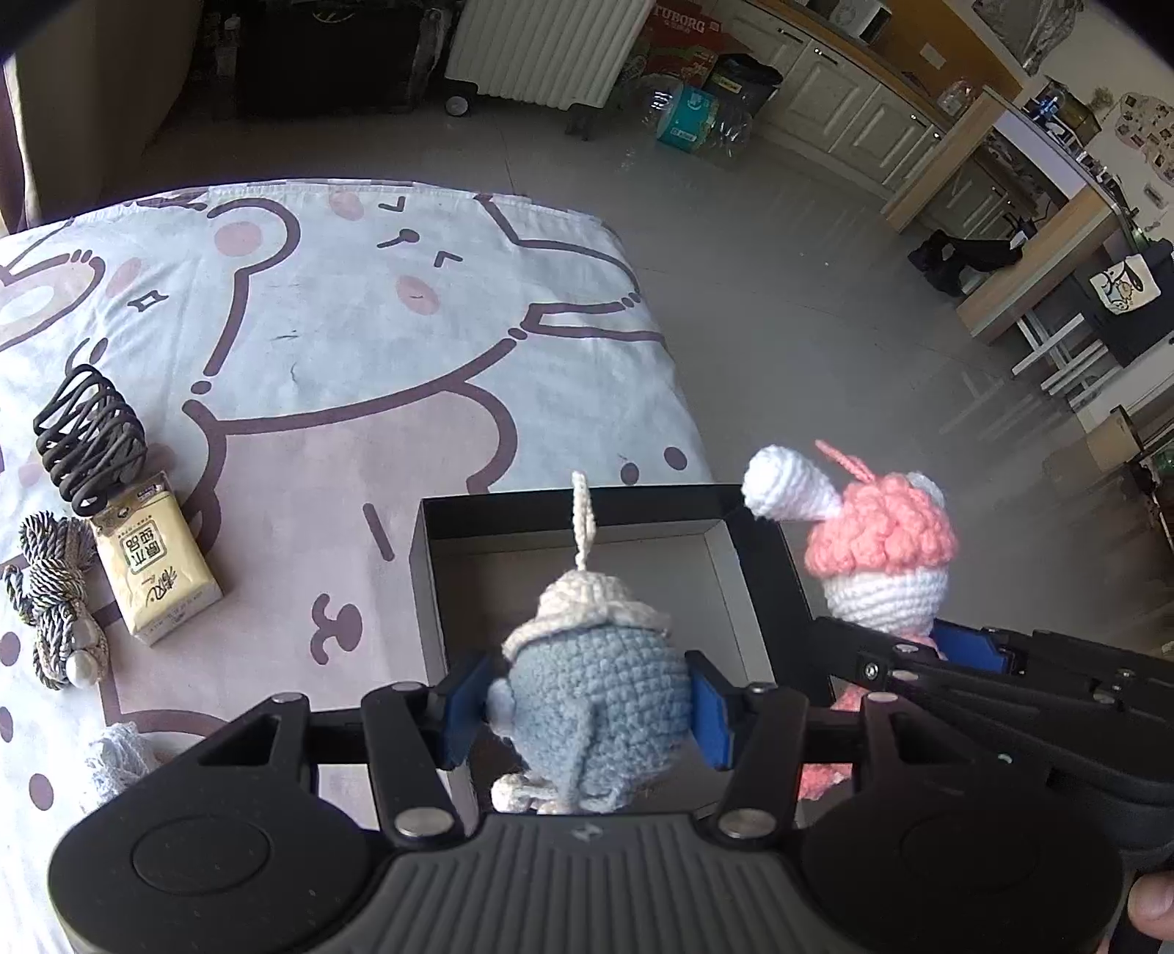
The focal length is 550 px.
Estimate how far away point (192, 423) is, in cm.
27.2
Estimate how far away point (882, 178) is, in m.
1.62
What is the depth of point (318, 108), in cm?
71.3
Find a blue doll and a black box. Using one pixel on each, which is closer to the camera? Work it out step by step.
Blue doll: pixel (593, 700), depth: about 11.7 cm
Black box: pixel (690, 551), depth: about 35.9 cm
Depths: 11.7 < 35.9
Closer: blue doll
